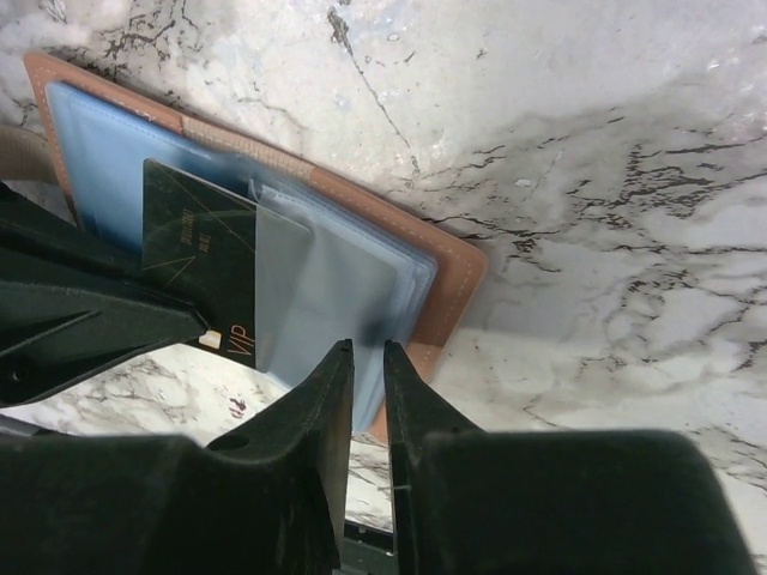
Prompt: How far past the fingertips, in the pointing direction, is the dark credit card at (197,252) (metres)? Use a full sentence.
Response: The fingertips would draw even with the dark credit card at (197,252) after a forward move of 0.034 metres.

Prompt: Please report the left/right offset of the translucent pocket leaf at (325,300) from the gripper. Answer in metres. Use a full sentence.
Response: Relative to the jaws, the side-to-side position of the translucent pocket leaf at (325,300) is 0.015 metres to the left.

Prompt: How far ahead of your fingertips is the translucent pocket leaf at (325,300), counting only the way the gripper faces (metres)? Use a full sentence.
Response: The translucent pocket leaf at (325,300) lies ahead of the gripper tips, along the gripper axis, by 0.018 metres.

